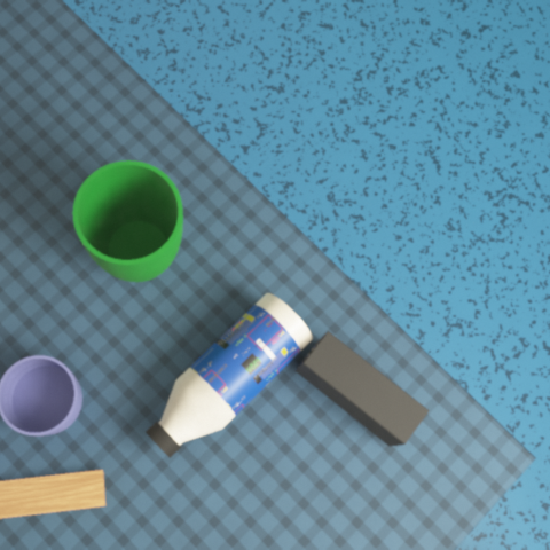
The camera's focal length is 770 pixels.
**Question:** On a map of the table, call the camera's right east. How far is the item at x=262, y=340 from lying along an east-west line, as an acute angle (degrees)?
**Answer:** about 45°

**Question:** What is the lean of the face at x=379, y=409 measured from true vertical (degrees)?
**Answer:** about 90°

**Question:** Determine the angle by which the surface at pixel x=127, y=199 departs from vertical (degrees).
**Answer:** about 9°

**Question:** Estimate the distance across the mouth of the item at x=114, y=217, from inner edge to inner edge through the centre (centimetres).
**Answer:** about 8 centimeters

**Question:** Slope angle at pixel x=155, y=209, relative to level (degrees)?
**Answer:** about 79°

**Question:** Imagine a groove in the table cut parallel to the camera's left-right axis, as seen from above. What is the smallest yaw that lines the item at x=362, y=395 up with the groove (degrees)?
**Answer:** about 38°

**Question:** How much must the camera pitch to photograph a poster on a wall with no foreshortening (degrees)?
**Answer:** about 75°

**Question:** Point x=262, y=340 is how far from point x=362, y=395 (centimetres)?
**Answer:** about 9 centimeters

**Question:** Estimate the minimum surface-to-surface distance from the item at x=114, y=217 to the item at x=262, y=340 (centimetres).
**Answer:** about 8 centimeters

